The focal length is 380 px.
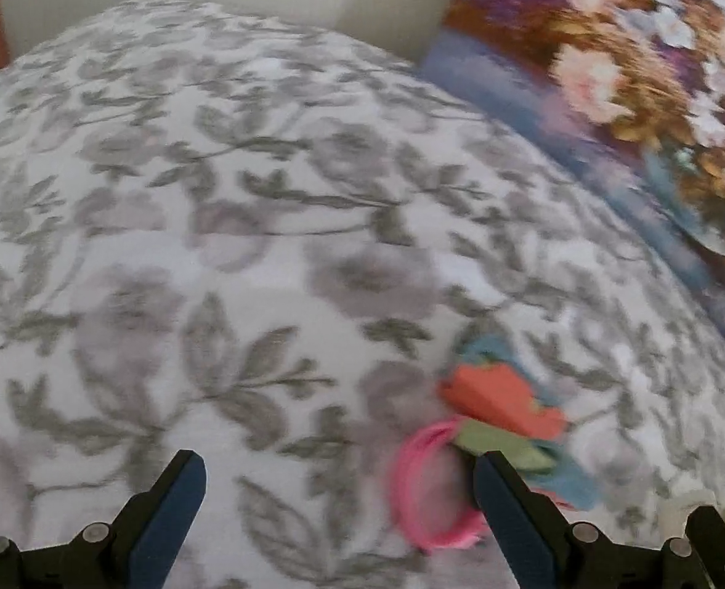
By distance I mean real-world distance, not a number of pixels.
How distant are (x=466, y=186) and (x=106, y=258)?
24.5cm

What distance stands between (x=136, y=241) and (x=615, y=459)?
32.9 centimetres

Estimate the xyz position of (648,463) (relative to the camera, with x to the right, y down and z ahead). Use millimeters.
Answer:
(218, 113, 201)

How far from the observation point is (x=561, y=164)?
1.100ft

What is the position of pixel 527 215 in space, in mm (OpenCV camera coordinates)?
(129, -66, 275)

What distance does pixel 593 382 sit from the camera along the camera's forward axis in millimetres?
217

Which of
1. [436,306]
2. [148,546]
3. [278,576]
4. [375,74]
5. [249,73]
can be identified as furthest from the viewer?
[375,74]

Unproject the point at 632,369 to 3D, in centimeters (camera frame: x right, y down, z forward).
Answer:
(21.0, 4.8, 23.4)

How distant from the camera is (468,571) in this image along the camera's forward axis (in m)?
0.145

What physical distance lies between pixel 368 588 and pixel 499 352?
5.30 inches

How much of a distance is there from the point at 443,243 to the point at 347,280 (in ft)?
0.237

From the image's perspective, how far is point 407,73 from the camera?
1.131 ft

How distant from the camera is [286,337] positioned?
0.181 metres

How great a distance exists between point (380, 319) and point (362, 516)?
0.100 metres

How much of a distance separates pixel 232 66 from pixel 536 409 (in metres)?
0.360

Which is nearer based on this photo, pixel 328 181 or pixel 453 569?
pixel 453 569

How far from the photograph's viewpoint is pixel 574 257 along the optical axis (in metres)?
0.268

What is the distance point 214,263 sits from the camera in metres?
0.190

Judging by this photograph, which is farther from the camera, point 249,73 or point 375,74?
point 375,74

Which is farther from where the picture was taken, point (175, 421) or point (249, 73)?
point (249, 73)

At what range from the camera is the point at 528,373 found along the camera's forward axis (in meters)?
0.189

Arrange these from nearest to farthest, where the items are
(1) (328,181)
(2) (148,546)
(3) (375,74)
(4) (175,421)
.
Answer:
(2) (148,546) < (4) (175,421) < (1) (328,181) < (3) (375,74)

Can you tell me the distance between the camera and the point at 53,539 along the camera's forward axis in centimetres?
10.3
